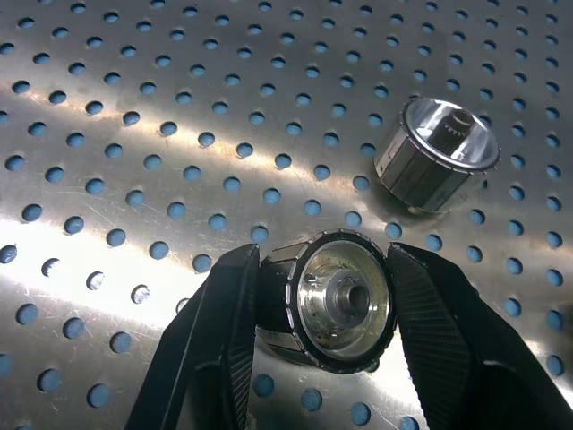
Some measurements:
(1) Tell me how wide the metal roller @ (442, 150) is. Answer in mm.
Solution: ~38 millimetres.
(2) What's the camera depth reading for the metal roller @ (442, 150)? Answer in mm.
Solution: ~140 millimetres.
